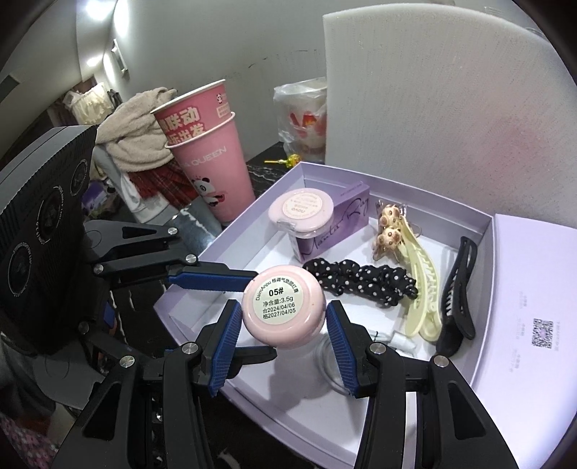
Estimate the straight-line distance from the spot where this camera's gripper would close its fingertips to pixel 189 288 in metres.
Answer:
0.063

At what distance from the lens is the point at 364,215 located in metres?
0.216

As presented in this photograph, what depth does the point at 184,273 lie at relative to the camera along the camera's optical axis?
0.123m

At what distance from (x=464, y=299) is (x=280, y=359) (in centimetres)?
15.6

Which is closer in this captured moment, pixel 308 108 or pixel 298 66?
pixel 308 108

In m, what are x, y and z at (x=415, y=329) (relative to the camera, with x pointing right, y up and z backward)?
(0.088, -0.056, -0.123)

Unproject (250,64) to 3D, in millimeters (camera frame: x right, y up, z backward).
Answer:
(-99, 533, -483)

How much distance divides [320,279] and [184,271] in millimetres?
107

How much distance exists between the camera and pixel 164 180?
2.441 feet

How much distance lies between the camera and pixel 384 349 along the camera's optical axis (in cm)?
7.4

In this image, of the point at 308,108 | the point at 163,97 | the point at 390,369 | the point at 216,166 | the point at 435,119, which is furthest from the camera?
the point at 163,97

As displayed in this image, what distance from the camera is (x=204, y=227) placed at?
0.994 ft

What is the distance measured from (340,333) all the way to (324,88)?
30.6 cm

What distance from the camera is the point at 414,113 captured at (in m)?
0.161

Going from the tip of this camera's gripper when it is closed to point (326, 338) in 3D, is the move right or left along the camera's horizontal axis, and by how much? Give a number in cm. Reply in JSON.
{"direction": "right", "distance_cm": 3.1}

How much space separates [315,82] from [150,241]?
29.1 centimetres

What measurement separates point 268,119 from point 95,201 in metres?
1.864

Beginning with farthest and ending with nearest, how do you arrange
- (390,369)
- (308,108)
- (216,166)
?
(308,108) > (216,166) > (390,369)

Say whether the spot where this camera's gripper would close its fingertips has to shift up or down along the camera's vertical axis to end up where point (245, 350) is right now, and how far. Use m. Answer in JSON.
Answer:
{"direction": "down", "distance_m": 0.018}

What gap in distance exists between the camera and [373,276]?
161 millimetres

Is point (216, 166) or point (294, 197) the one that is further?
point (216, 166)

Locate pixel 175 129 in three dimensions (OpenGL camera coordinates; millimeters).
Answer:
(-105, 113, -174)

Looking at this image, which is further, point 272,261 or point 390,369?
point 272,261

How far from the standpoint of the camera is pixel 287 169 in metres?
0.351

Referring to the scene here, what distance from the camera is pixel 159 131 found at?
2.220 ft

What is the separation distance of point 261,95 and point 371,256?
60.2 centimetres

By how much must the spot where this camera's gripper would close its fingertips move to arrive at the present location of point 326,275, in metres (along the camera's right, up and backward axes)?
(0.033, 0.012, -0.050)
